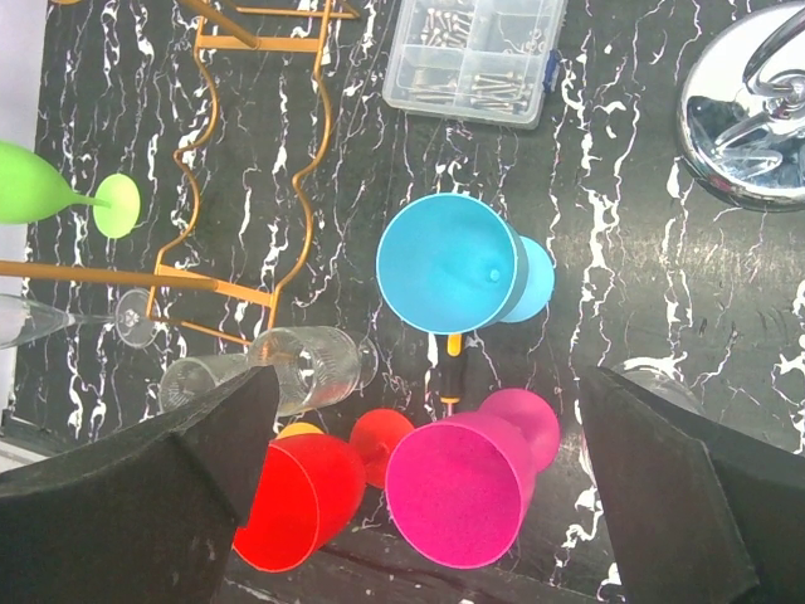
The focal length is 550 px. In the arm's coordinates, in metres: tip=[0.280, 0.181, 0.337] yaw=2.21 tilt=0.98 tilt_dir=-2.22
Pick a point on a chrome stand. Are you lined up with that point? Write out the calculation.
Chrome stand: pixel (788, 128)
Where the gripper would land if lowered vertically: (573, 346)
Gap right in the image ~ 0.155 m
Gap up in the image ~ 0.151 m
Image right, in the arm's axes = (cos(yaw), sin(yaw)) = (cos(2.21), sin(2.21)) = (-0.597, 0.803)
Image up, in the arm's axes = (-sin(yaw), cos(yaw)) = (-0.803, -0.597)
Move = gap right * image right + gap up * image up = 0.155 * (-0.597, 0.803) + 0.151 * (-0.803, -0.597) = (-0.214, 0.034) m
Goal = tip + move = (0.280, 0.181) + (-0.214, 0.034) = (0.066, 0.215) m
Length of the move = sqrt((-0.214)**2 + 0.034**2) = 0.217 m
Lined up (within 0.02 m)? 0.217 >= 0.02, so no
